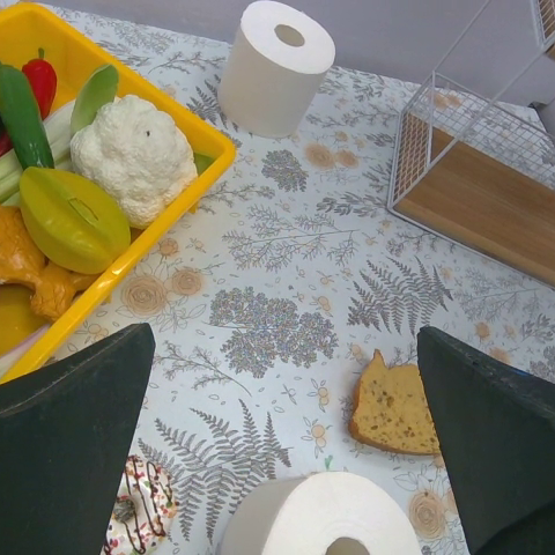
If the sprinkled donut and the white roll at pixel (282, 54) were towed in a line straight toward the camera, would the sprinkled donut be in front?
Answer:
yes
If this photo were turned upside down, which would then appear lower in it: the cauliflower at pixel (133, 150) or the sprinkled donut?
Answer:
the cauliflower
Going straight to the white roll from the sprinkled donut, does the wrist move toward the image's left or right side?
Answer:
right
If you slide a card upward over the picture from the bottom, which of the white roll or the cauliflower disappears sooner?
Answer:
the cauliflower
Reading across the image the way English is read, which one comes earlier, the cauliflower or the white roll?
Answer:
the cauliflower
